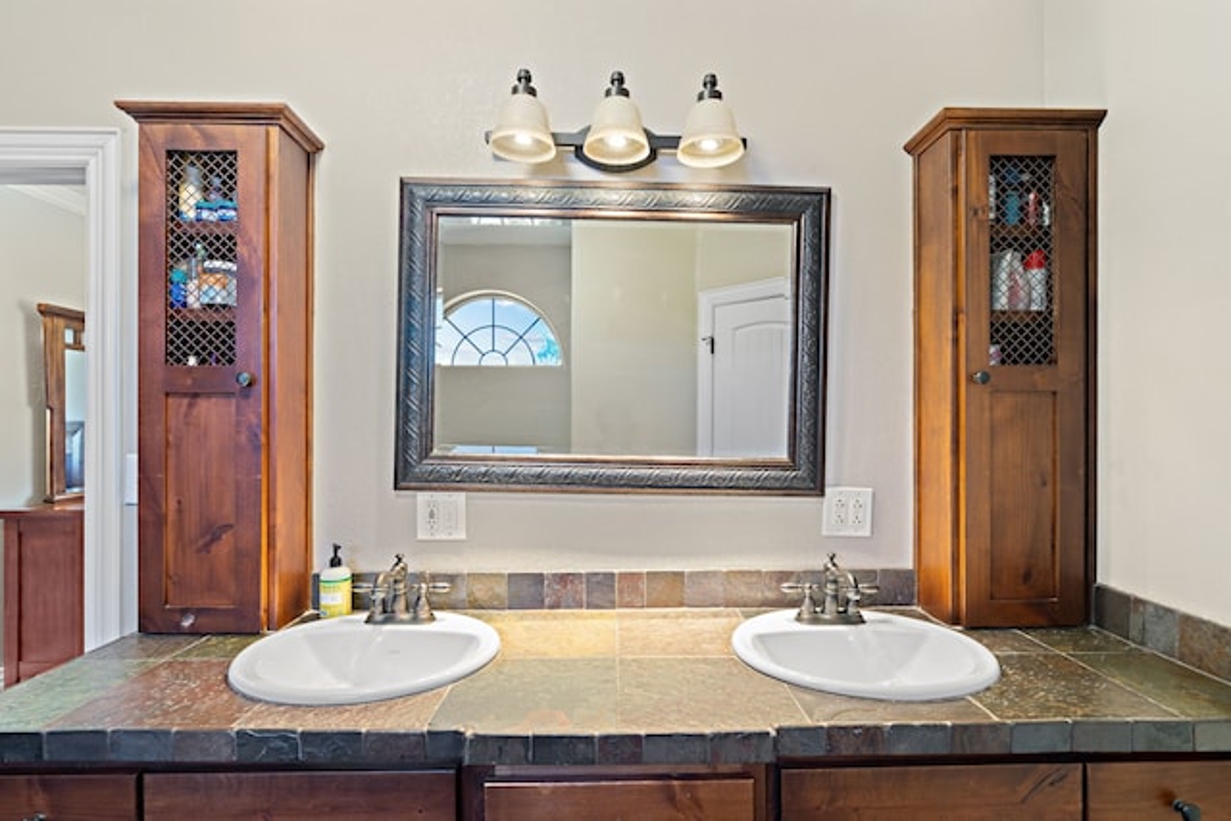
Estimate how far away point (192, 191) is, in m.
1.38
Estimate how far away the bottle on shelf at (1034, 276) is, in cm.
142.6
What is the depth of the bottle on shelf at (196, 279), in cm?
138.3
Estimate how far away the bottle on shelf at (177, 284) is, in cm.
137.8
